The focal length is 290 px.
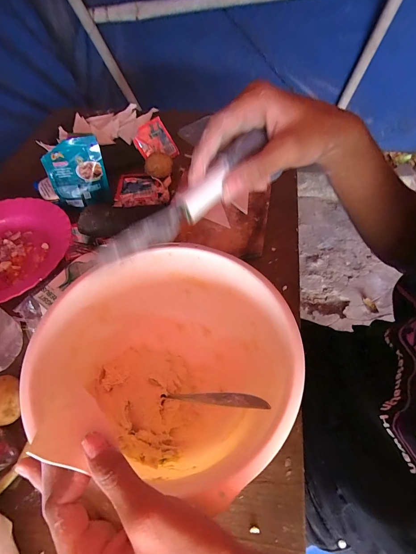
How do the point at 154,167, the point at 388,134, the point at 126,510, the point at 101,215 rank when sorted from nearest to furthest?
the point at 126,510
the point at 101,215
the point at 154,167
the point at 388,134

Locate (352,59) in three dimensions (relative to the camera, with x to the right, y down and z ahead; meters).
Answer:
(0.564, -0.847, 1.211)

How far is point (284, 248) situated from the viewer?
460 mm

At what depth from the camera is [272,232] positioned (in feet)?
1.551

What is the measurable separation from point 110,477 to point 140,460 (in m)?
0.126

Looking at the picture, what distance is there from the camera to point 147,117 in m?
0.683

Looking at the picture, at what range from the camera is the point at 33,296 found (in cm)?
36.8

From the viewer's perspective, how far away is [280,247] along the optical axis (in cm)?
46.1

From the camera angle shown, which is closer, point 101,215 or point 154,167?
point 101,215

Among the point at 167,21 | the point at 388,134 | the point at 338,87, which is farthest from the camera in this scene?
the point at 388,134

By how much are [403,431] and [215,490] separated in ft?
0.471

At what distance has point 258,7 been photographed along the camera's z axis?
3.388 feet

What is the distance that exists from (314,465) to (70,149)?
563 mm

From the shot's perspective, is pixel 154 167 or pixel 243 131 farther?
pixel 154 167

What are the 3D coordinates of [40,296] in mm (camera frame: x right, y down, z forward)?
(-213, 26, 365)

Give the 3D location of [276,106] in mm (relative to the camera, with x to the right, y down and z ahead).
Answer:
(53, -133, 239)

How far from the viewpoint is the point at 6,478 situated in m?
0.276

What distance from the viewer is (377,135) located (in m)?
1.485

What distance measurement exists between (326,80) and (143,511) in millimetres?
1525

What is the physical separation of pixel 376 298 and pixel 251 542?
1.267m

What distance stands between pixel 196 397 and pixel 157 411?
0.051 meters

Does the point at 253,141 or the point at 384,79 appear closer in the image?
the point at 253,141

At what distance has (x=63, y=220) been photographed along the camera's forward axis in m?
0.471
